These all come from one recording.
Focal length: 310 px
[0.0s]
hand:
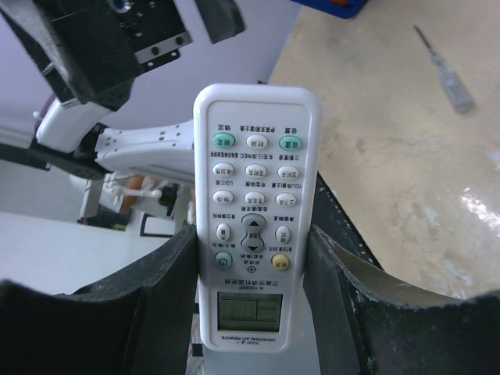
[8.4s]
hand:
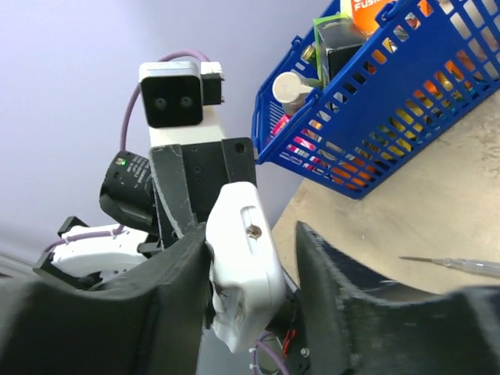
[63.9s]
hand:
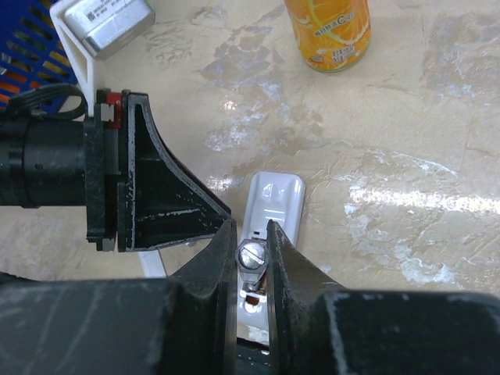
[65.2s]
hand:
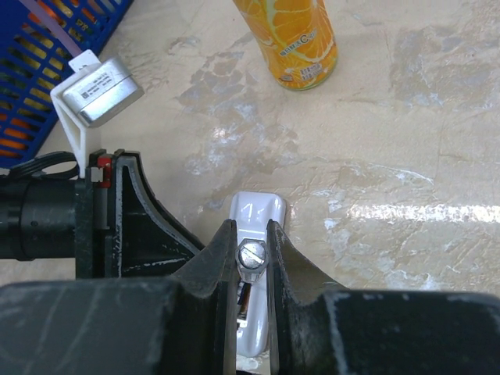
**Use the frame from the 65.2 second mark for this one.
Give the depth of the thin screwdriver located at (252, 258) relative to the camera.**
around 11.3 centimetres

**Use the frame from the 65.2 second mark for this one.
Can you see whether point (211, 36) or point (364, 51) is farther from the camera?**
point (211, 36)

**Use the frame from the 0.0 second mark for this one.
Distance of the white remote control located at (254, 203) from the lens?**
around 12.0 centimetres

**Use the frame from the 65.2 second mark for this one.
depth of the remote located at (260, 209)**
around 25.9 centimetres

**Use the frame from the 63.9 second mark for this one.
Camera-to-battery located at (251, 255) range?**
around 11.3 centimetres

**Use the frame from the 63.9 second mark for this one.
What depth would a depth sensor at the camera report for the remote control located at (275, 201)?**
around 26.2 centimetres

